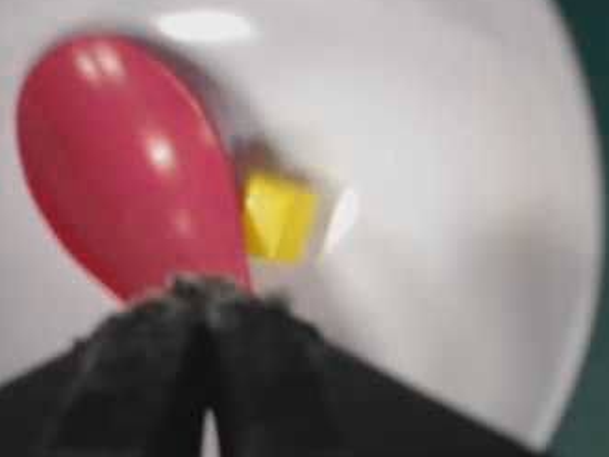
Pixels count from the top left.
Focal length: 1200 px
Looking at this photo, what's the depth of the point at (21,26)?
238mm
distance from the point at (69,30) to the point at (308,28)?
48mm
How far is the point at (308,28) from where the picture was taken?
238mm
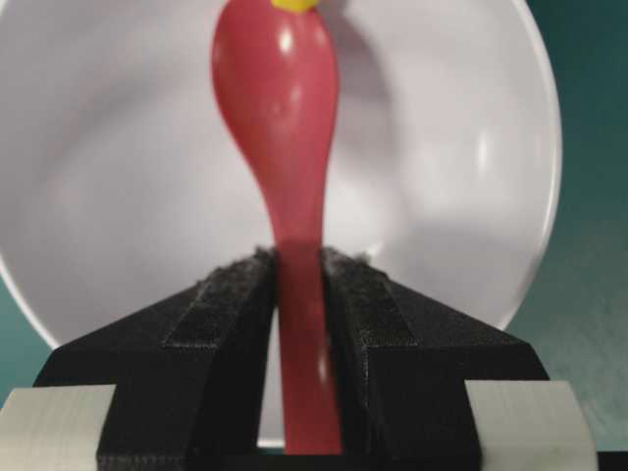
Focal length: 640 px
Looking at this photo, what's the depth of the point at (526,214)?
164mm
distance from the point at (600,270) to the point at (380,236)?
79mm
How far is the point at (16,371) from where the picture was taken?
276mm
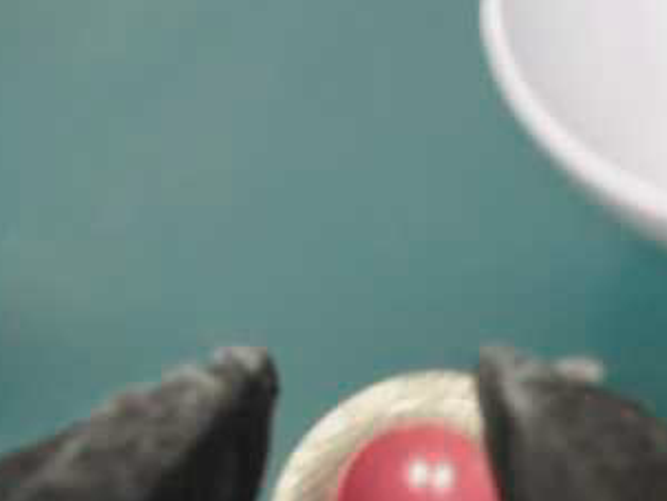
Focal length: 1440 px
Looking at this photo, what's the depth of the point at (29,111)?
434mm
distance from the point at (319,102) to the point at (420,363)?
98mm
How far is the point at (3,43) from where the picture was taken?
460mm
